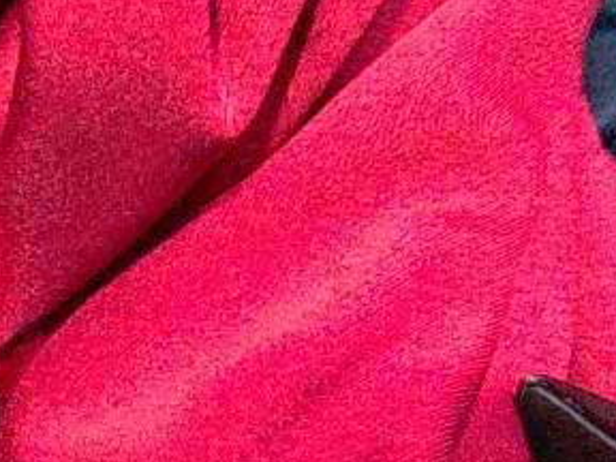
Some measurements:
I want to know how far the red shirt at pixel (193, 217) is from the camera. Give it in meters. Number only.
0.098
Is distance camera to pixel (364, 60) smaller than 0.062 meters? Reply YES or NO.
NO
